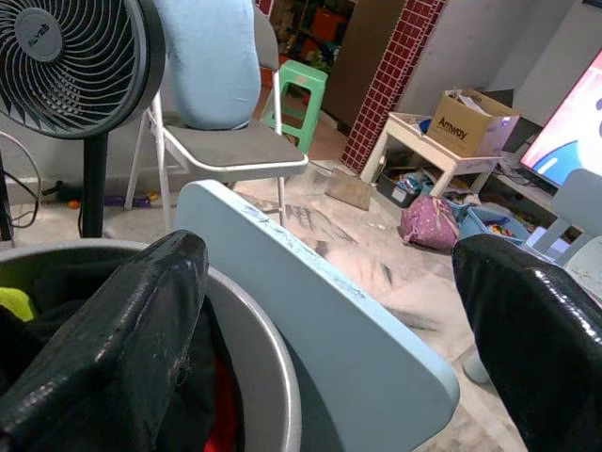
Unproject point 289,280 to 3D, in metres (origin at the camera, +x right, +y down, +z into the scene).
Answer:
(-0.013, 0.060, 0.400)

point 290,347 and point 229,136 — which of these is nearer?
point 290,347

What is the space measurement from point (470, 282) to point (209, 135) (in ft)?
3.549

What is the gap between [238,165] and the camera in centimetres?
100.0

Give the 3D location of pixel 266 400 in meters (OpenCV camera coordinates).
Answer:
(-0.033, 0.168, 0.359)

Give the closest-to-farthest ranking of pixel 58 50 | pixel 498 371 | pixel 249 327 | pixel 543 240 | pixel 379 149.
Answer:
pixel 498 371 → pixel 249 327 → pixel 58 50 → pixel 543 240 → pixel 379 149

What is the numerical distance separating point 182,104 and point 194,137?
0.320 ft

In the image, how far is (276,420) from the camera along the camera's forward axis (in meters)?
0.329

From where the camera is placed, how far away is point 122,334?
0.198 feet

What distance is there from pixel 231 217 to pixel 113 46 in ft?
0.979

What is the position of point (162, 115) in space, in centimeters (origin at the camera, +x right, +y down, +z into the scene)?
(-40.6, -31.5, 110.5)

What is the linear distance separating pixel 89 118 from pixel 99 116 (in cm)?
1.5

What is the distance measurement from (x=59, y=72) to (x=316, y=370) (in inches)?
20.51

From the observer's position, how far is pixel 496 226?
1879mm

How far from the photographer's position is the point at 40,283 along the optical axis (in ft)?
1.144

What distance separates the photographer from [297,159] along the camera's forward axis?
1.139m

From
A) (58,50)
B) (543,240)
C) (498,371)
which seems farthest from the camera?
(543,240)

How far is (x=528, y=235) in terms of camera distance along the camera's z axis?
1.840 m

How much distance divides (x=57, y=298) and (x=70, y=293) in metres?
0.011

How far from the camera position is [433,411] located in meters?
0.327

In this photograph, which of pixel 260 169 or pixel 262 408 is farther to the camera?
pixel 260 169

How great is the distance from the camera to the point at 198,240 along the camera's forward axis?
0.326ft

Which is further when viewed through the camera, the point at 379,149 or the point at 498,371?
the point at 379,149
